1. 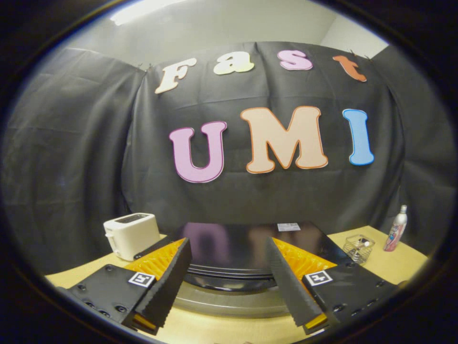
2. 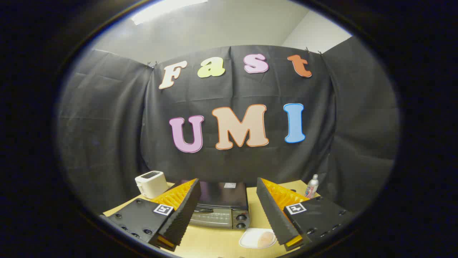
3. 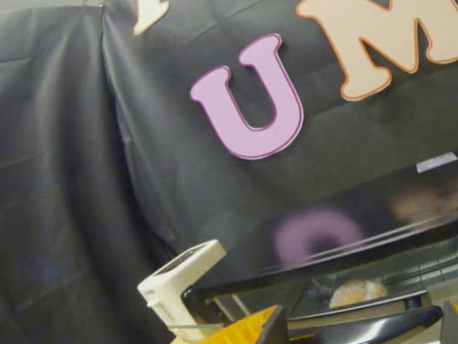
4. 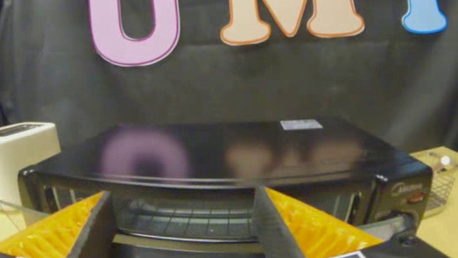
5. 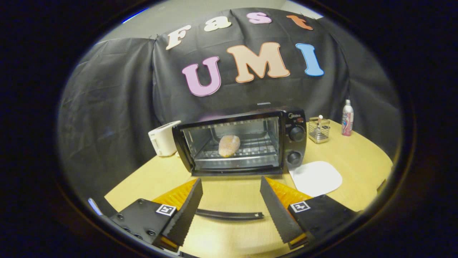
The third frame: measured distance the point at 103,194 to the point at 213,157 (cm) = 37.4
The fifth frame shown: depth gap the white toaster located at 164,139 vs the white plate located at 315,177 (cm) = 28.2
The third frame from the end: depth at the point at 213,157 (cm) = 83.4
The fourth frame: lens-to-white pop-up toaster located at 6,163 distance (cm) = 38.6
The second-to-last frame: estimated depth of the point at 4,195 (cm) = 38.5
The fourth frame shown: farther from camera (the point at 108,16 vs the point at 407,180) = point at 108,16
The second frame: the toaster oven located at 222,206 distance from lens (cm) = 31.0
